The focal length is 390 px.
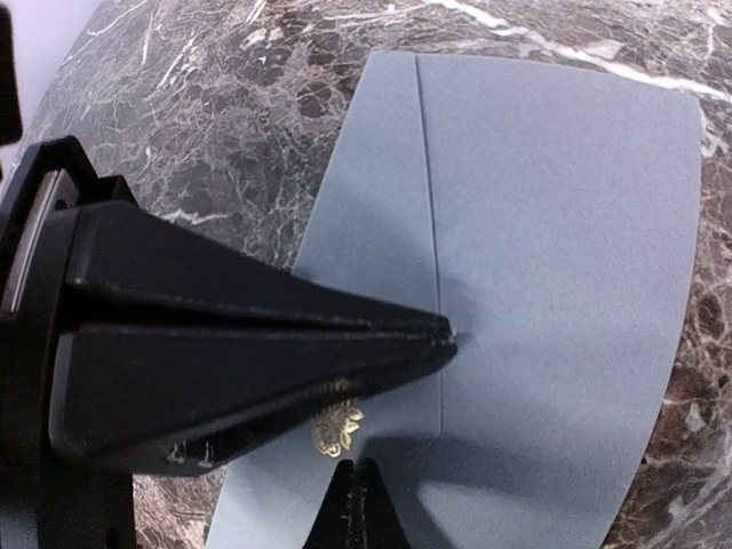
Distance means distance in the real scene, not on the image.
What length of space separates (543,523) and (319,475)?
6.1 centimetres

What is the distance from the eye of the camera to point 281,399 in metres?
0.062

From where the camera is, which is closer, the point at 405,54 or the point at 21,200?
the point at 21,200

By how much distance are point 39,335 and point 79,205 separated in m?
0.050

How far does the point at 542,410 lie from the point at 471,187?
59 mm

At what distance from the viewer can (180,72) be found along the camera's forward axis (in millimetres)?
193

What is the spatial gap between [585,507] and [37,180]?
14.9 cm

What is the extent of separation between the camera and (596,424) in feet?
0.242

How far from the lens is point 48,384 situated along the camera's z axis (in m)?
0.045

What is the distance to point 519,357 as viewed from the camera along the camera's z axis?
0.085 m

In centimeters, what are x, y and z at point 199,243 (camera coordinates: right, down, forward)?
(-2.9, -0.6, 6.8)

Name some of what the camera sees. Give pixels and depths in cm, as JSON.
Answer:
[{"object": "envelope", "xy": [549, 229], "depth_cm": 8.8}]

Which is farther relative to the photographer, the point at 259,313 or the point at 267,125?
the point at 267,125

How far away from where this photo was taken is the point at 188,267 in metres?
0.064

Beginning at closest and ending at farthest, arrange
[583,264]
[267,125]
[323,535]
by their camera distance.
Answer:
1. [323,535]
2. [583,264]
3. [267,125]

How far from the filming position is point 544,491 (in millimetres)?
75

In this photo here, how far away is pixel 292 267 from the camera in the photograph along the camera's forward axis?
12.4 cm

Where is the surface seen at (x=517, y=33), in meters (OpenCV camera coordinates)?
(0.054, -0.080, 0.105)
